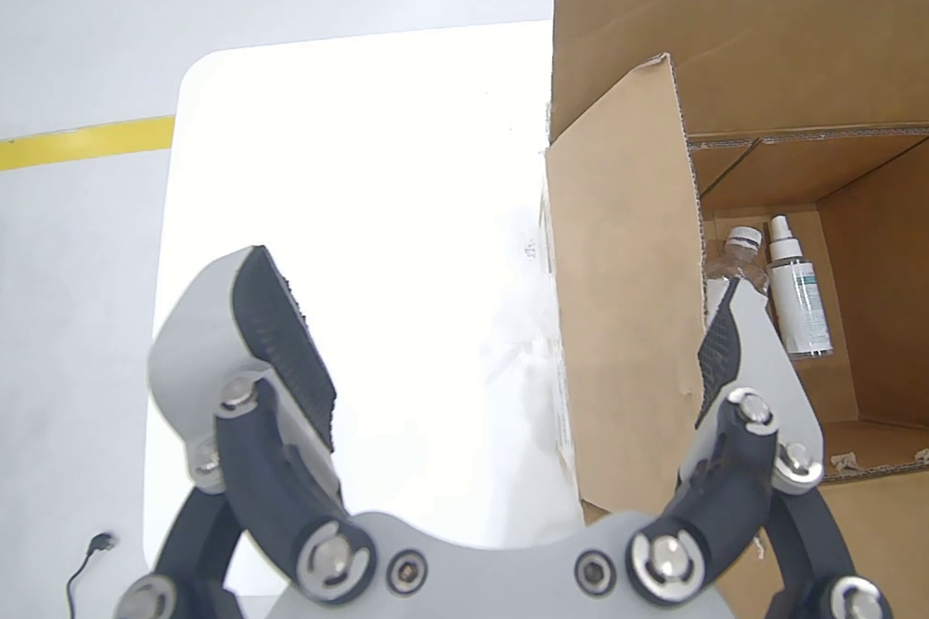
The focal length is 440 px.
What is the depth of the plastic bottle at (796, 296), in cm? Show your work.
True size ≈ 13.7 cm
Edge pixels: (777, 215), (810, 356)
Apparent size = √((810 - 777)² + (356 - 215)²) = 145 px
Distance from the camera = focal length × true size / apparent size = 440 × 13.7 / 145 = 41.6 cm
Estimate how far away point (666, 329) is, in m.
0.20
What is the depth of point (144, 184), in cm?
116.9
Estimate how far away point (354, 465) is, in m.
0.42
